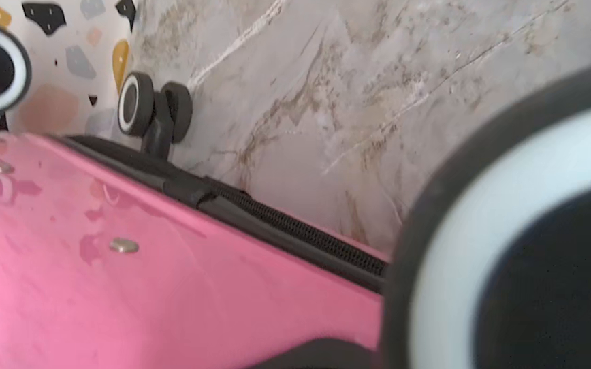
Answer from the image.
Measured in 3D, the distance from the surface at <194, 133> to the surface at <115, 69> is 18.2cm.
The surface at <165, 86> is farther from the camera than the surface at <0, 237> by 26.6cm.
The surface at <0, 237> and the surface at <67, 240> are 2.4cm apart.
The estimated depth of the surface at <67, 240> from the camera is 13.5cm.
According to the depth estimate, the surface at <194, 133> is 40.8cm from the camera.
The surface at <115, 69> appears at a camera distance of 51.8cm.
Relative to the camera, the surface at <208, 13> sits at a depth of 41.2cm.
